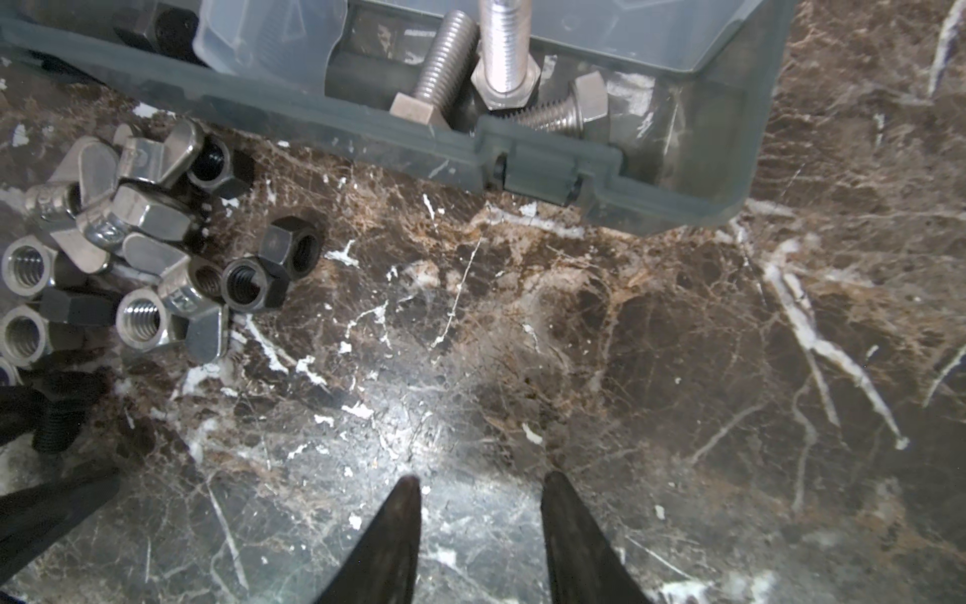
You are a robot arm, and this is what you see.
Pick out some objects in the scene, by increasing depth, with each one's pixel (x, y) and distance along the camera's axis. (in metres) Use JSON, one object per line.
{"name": "silver hex bolt", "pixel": [584, 113], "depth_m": 0.113}
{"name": "silver hex bolt", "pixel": [506, 76], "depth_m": 0.118}
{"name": "clear plastic box", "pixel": [291, 43], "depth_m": 0.118}
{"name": "silver hex bolt", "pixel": [445, 67], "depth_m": 0.126}
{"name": "black hex nut", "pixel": [291, 247], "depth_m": 0.127}
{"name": "black hex nut", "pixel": [163, 28], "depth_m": 0.131}
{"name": "silver hex nut", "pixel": [157, 215], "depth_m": 0.131}
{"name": "black hex nut", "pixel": [222, 171], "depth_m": 0.138}
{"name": "black hex nut", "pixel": [248, 285], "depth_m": 0.143}
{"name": "silver hex nut", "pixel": [143, 322], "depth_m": 0.147}

